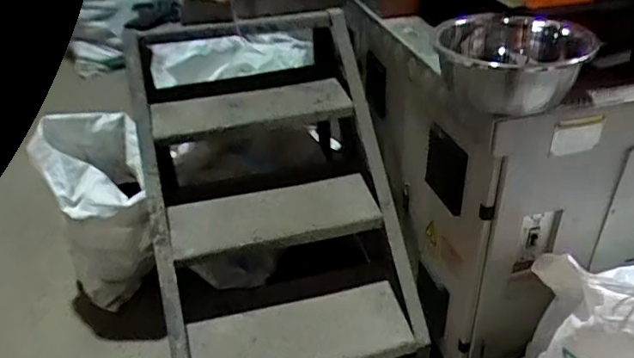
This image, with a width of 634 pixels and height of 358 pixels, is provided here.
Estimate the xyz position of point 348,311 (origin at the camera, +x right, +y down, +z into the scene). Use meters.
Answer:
(0.081, 0.341, 1.321)

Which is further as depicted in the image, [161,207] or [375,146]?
[375,146]

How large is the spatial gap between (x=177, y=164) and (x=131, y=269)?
38.1 centimetres

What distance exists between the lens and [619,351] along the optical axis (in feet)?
2.360

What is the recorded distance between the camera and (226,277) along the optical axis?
5.191 feet

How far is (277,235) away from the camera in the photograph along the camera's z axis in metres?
1.320

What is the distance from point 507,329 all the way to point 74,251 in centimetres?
123.1

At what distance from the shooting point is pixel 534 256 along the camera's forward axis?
107.8 cm

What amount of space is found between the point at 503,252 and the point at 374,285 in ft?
1.324

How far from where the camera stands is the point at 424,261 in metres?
1.280

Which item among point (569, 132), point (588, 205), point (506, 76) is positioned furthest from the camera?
point (588, 205)

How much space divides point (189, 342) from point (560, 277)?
830 millimetres

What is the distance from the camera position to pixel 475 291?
1.122m

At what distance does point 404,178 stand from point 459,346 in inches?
17.05

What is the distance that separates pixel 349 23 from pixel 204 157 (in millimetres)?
635

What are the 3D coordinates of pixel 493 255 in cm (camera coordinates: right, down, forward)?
(37.4, 16.1, 108.8)

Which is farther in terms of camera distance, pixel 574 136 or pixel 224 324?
pixel 224 324

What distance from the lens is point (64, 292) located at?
1.641 m

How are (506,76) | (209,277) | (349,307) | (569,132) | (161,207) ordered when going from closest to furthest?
(506,76)
(569,132)
(161,207)
(349,307)
(209,277)

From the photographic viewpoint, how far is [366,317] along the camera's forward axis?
4.297 feet

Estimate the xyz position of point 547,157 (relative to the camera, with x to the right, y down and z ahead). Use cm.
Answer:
(42.5, -3.9, 94.9)

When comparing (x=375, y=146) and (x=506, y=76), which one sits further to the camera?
(x=375, y=146)

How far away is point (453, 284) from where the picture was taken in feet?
3.774
